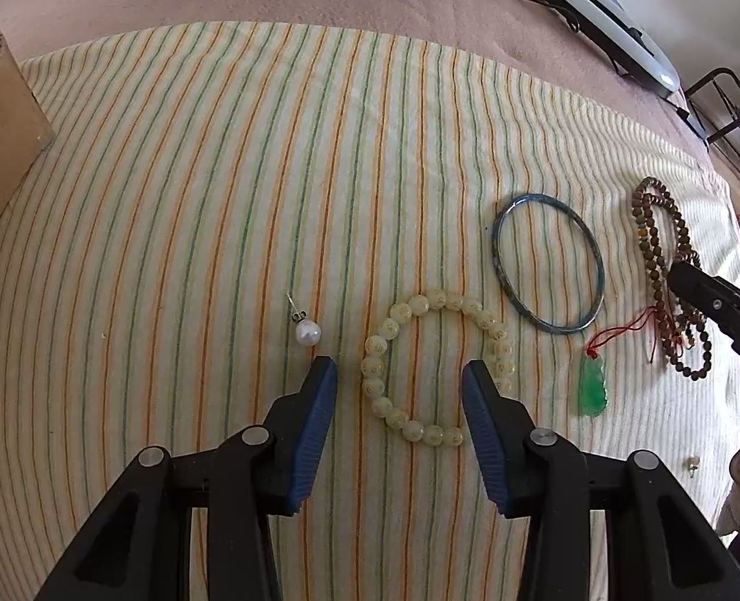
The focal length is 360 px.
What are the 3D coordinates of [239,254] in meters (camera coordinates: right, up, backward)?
(-0.046, 0.016, -0.121)

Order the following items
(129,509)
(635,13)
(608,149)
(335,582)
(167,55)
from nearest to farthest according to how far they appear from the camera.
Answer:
(129,509)
(335,582)
(167,55)
(608,149)
(635,13)

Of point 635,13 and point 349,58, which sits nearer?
point 349,58

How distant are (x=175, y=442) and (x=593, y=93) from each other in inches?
13.76

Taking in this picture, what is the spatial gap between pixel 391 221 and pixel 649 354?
0.17 metres

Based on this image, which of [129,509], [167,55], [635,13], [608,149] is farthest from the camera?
[635,13]

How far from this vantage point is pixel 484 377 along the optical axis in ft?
0.33

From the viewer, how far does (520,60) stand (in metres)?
0.20

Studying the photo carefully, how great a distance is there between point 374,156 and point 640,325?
0.17 meters

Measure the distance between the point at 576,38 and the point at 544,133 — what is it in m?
0.20

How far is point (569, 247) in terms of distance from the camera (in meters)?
0.16

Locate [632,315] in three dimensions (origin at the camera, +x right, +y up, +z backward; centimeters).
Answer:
(14.7, -1.1, -16.3)

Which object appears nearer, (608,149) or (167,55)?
(167,55)

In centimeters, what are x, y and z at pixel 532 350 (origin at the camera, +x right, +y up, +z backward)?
(6.9, -2.2, -14.2)

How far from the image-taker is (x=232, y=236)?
0.399ft

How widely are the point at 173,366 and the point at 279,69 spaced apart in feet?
0.45

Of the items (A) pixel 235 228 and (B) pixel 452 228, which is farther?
(B) pixel 452 228

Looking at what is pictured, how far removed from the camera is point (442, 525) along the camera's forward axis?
0.12 meters

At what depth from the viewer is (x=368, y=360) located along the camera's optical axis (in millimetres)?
123

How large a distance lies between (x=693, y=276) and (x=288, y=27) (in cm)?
25.3

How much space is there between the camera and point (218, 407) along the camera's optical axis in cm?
10.9

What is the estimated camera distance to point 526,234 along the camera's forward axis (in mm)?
154

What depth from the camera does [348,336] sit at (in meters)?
0.12
